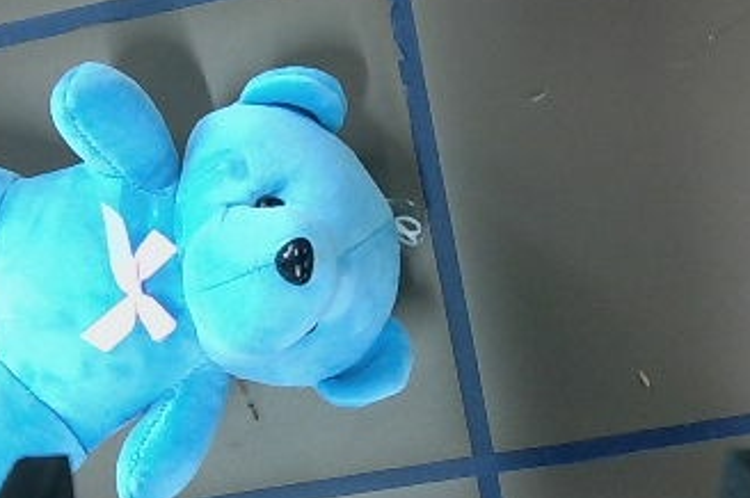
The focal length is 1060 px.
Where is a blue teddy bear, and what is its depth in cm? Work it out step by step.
Pixel: (165, 279)
Opposite edges: (54, 90), (215, 430)
Apparent span = sqrt((215 - 54)^2 + (430 - 90)^2) = 376 px
Real span: about 15.3 cm
Distance from the camera = focal length * real span / apparent span = 1060 * 15.3 / 376 = 43.1 cm
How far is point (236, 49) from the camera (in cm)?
45.8
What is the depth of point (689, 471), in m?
0.468
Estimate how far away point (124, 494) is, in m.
0.420
